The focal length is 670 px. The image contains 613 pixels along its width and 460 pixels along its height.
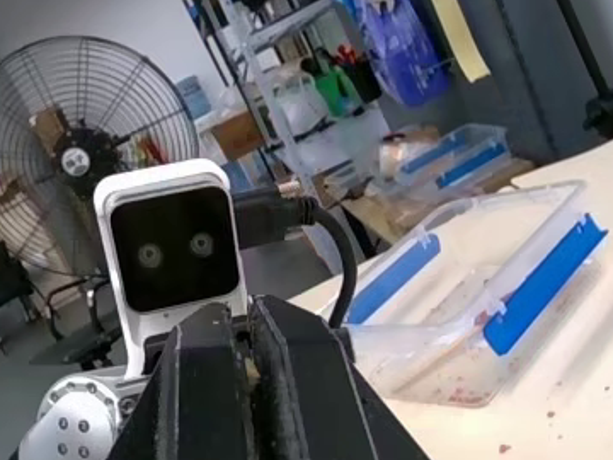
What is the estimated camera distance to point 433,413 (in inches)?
17.82

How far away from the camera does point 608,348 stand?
1.462 ft

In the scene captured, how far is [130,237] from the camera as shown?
210 millimetres

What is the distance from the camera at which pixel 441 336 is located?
1.398 feet

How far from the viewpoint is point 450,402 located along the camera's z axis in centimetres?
45.5

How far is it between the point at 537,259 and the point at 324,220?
0.875ft

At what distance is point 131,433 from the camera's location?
6.8 centimetres

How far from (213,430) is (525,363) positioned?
0.437 m

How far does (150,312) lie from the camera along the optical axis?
218 mm

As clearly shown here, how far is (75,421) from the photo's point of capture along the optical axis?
0.290 metres

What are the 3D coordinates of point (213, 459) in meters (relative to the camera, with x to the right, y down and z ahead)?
(-0.008, 0.021, 0.061)

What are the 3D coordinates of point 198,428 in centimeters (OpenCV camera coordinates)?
(-1.0, 1.9, 6.3)

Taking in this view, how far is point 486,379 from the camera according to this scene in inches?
18.30

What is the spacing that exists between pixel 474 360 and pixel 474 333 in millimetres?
79

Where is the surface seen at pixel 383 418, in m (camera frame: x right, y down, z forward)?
(0.008, 0.019, 0.070)
